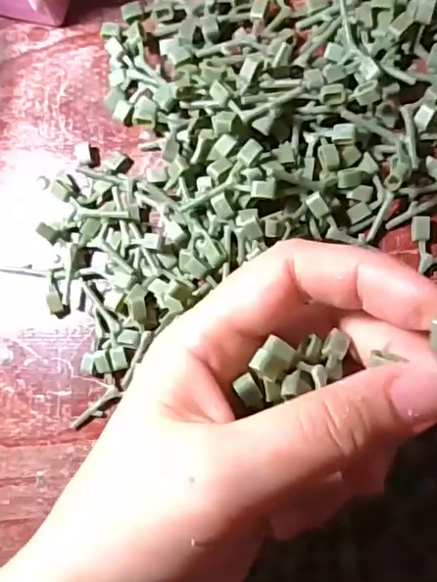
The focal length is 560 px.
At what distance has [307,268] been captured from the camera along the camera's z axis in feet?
0.514

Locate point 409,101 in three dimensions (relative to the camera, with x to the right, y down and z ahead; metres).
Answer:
(0.074, -0.073, 0.225)

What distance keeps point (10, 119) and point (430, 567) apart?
9.95 inches

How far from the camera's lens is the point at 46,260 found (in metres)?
0.242

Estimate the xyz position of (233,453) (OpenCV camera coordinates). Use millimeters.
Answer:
(3, 38, 126)

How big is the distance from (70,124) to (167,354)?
0.141 m

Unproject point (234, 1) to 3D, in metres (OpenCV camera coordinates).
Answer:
(0.007, -0.118, 0.242)

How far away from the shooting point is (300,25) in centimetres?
24.2

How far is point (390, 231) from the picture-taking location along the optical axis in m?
0.224

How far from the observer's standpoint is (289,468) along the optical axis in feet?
0.411

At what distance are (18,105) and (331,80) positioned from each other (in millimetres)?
137

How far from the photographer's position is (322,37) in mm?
236

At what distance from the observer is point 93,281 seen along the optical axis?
0.783 feet

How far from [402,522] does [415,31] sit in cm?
18.7

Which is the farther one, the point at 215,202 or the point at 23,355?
the point at 23,355

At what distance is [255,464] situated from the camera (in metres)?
0.124

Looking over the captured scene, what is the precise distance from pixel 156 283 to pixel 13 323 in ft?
0.221

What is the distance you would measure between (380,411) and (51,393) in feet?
0.493

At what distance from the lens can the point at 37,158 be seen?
25.2 cm
